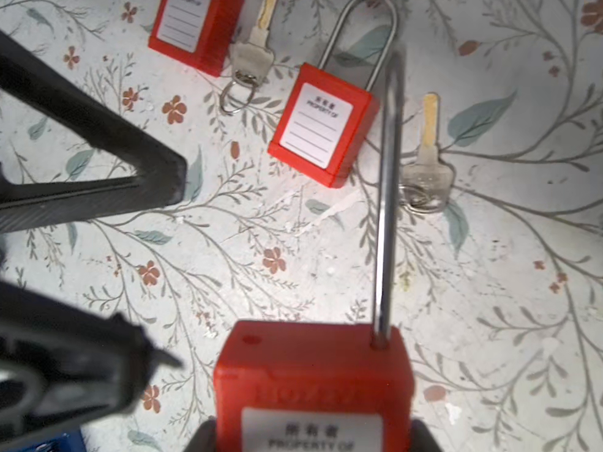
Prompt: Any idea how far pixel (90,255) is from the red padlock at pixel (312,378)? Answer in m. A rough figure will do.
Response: 0.25 m

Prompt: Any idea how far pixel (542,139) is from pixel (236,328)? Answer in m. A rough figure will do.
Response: 0.16 m

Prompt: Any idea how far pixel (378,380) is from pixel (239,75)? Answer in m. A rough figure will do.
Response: 0.19 m

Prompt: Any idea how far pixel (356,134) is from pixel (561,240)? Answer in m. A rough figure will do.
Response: 0.10 m

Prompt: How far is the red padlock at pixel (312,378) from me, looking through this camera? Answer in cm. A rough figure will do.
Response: 8 cm

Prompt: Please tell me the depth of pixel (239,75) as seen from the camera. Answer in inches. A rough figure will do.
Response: 9 in

